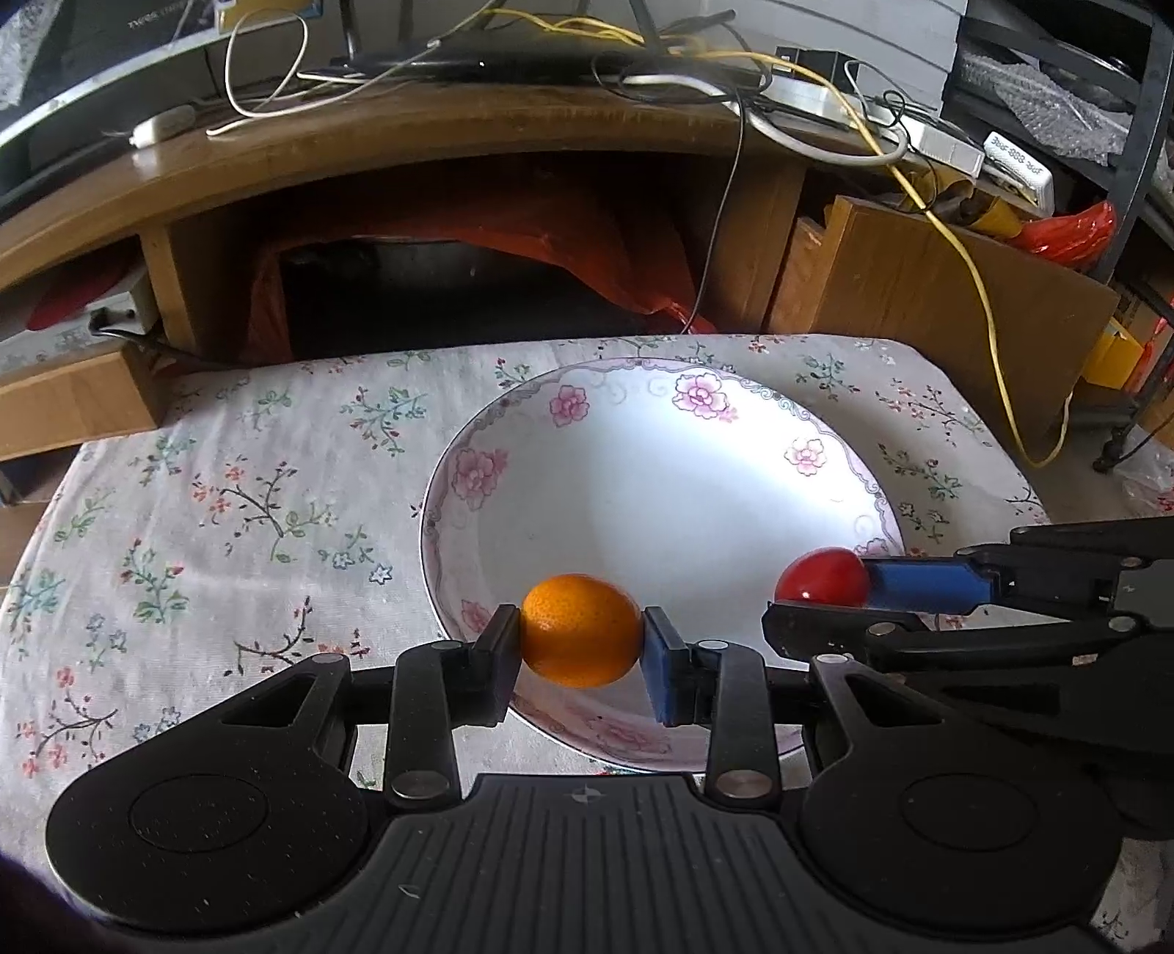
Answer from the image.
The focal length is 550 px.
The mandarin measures 3.0 cm across.
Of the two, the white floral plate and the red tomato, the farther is the white floral plate.
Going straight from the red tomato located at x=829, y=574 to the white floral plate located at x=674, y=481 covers 9.0 cm.
